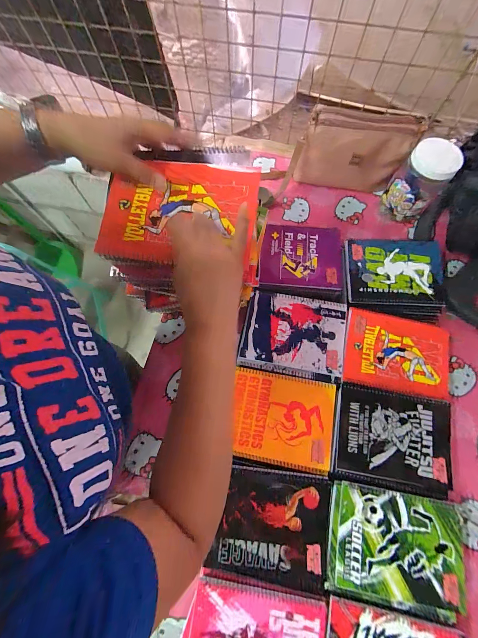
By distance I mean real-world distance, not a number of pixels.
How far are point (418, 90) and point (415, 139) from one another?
124 millimetres

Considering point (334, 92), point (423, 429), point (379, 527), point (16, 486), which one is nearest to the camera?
point (16, 486)

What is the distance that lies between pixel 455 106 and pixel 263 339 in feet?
2.258

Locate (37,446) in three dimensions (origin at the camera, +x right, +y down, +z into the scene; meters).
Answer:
(-0.145, 0.092, 0.194)

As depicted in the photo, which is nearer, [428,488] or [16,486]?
[16,486]

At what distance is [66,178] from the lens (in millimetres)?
1022

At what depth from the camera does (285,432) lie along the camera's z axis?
0.491 metres

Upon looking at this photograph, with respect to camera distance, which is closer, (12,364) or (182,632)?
(12,364)

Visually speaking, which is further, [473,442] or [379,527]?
[473,442]

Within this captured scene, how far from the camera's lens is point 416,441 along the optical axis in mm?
477

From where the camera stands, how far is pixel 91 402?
0.248 metres

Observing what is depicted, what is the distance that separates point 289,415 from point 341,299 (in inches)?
10.28

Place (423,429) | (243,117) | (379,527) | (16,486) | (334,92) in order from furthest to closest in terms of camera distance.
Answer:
(243,117), (334,92), (423,429), (379,527), (16,486)

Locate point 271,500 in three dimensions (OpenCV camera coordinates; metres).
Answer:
(0.055, 0.309, 0.458)

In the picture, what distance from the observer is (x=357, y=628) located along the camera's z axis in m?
0.403

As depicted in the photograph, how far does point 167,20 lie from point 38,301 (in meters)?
0.699

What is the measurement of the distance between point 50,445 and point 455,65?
0.910 meters

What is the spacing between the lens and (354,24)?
519mm

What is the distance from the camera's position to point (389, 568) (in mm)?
422

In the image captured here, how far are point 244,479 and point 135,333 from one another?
1.150 m

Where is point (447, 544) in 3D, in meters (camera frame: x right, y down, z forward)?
(0.334, 0.359, 0.429)

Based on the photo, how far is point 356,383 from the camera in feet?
1.688

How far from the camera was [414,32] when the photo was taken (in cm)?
51.2
